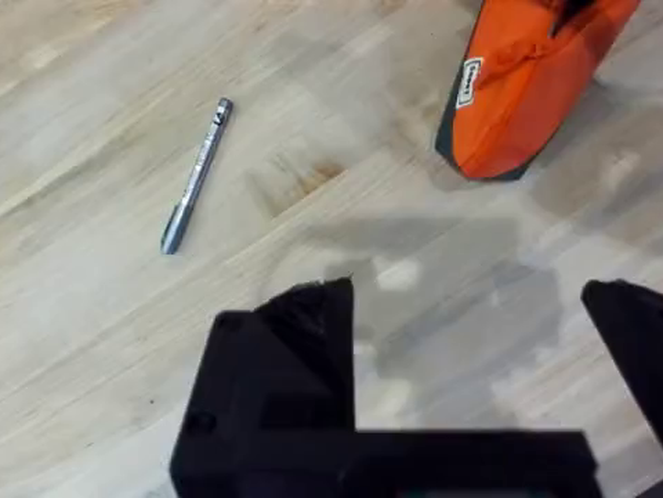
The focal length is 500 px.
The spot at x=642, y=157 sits sixteen inches from the camera.
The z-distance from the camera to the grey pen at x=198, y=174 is seventeen inches.
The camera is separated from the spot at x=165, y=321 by eighteen inches.
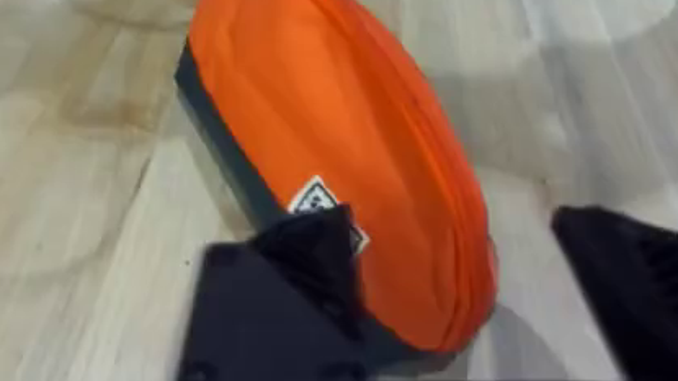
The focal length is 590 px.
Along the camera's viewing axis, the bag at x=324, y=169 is nine inches out.
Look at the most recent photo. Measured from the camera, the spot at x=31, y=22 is fifteen inches away.
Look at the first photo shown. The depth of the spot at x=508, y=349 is sixteen inches.
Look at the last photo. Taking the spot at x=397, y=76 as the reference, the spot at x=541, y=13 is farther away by eight inches.
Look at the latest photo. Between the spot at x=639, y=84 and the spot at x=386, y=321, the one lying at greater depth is the spot at x=639, y=84.
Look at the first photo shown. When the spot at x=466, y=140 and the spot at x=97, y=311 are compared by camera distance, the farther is the spot at x=97, y=311.
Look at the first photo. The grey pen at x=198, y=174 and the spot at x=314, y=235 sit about four inches from each other.
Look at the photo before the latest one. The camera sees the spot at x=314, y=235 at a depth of seventeen inches.
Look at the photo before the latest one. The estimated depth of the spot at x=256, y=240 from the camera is seventeen inches.
